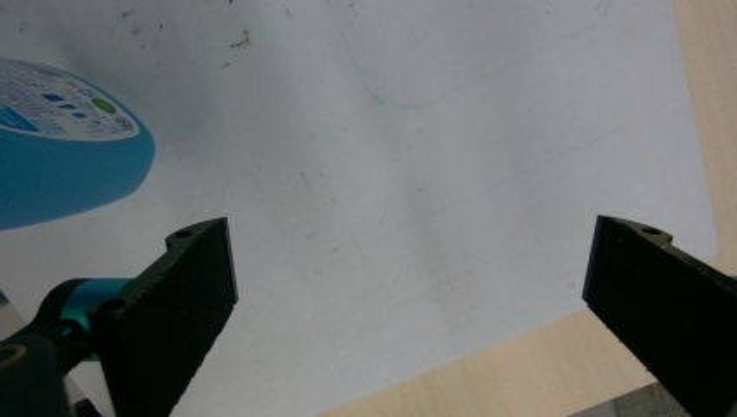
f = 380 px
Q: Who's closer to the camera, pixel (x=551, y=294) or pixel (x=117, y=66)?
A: Pixel (x=117, y=66).
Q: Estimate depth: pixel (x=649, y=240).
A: 8.0 centimeters.
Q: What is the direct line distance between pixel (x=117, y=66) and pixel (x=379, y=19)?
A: 16.9 centimeters.
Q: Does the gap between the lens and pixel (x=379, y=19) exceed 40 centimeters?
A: No.
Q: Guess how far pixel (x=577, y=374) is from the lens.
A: 32.8 centimeters.
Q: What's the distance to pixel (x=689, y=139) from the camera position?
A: 26.4 centimeters.
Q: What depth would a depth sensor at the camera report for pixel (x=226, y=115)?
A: 24.9 centimeters.
